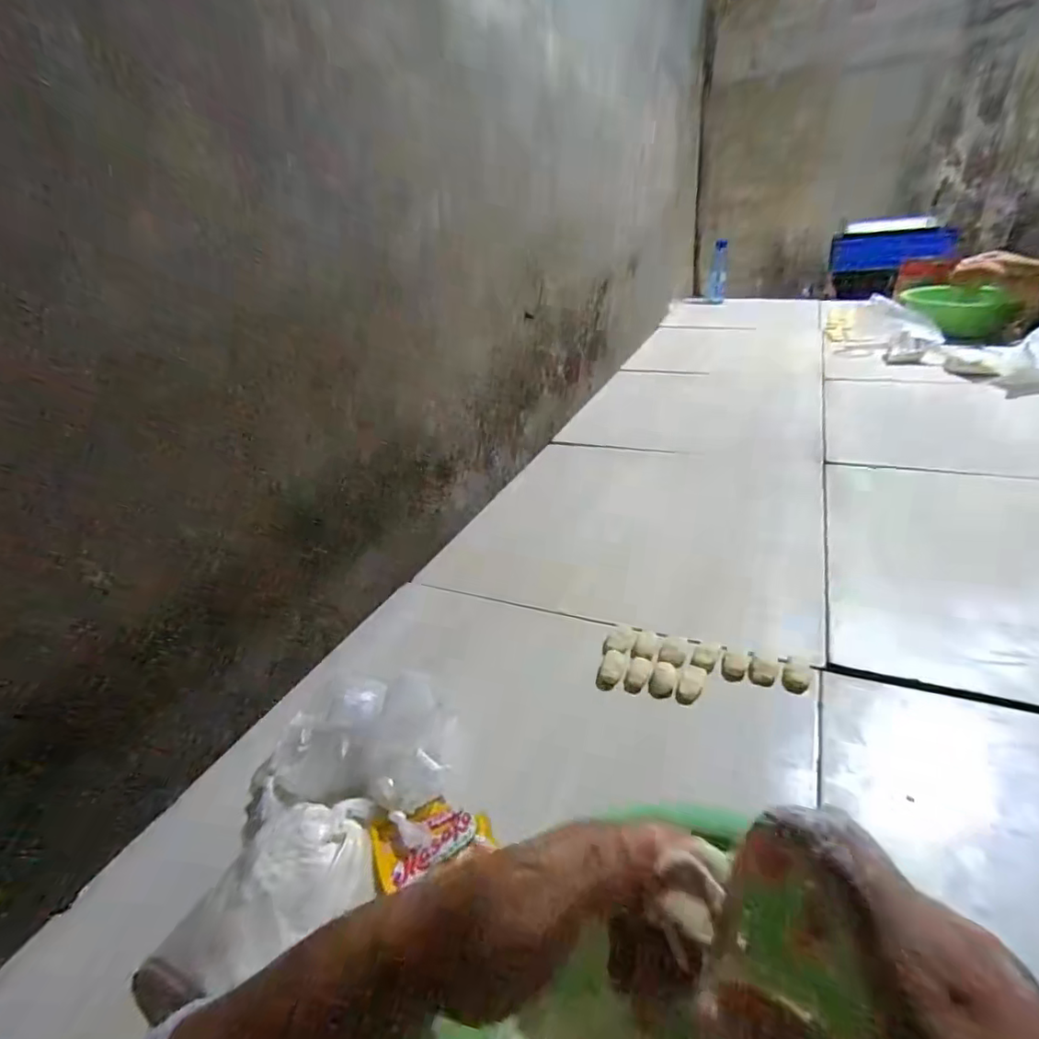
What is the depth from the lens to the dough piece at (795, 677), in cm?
51.5
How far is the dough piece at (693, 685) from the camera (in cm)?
52.0
